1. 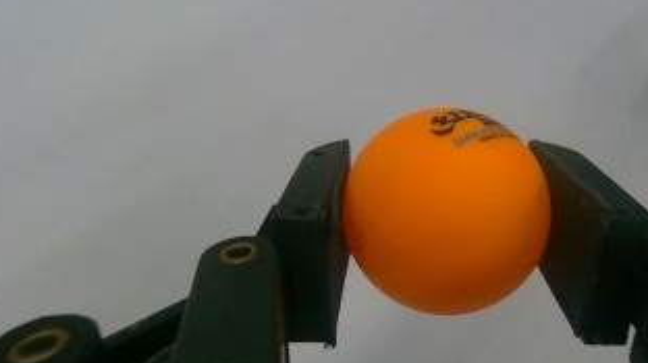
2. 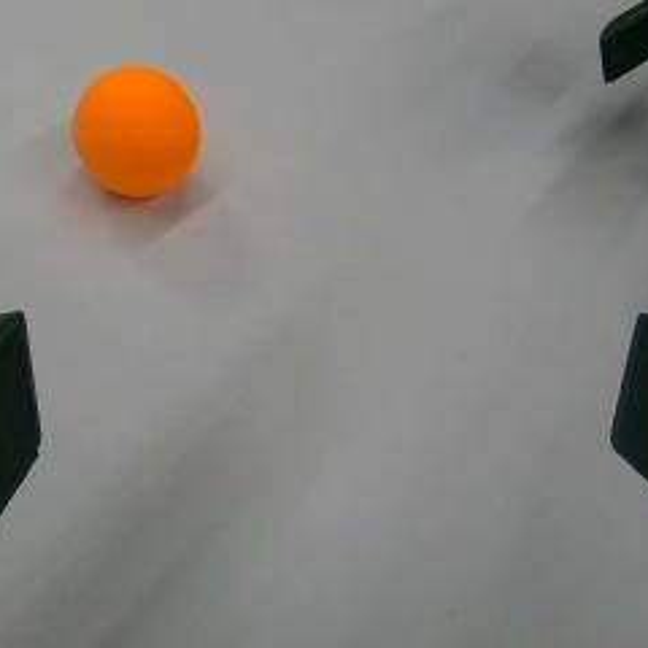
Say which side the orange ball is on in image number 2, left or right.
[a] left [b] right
[a] left

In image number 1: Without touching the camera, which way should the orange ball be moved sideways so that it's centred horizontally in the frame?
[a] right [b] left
[b] left

